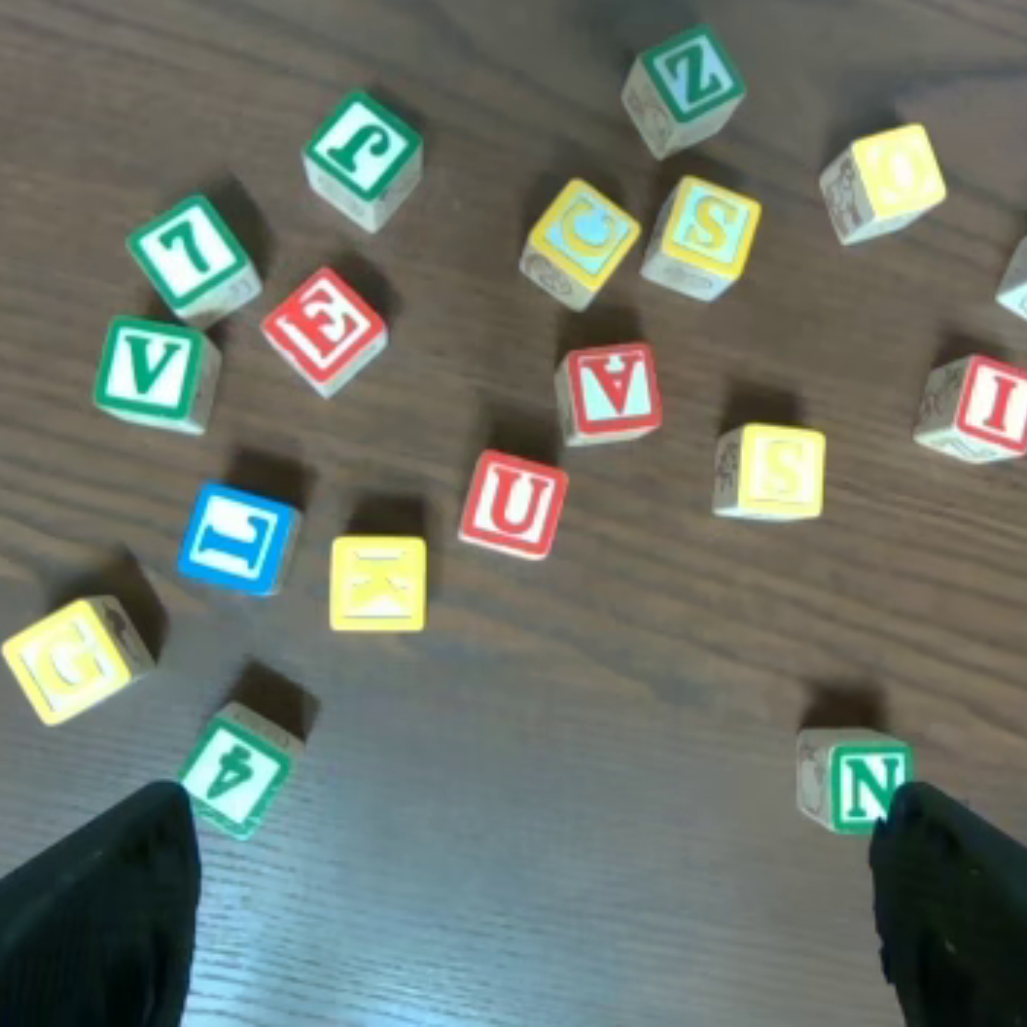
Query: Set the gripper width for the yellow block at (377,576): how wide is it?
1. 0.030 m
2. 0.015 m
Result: 1
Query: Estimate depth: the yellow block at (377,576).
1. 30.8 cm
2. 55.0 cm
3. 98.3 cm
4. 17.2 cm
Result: 1
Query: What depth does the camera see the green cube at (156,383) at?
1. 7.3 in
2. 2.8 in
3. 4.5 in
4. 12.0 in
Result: 4
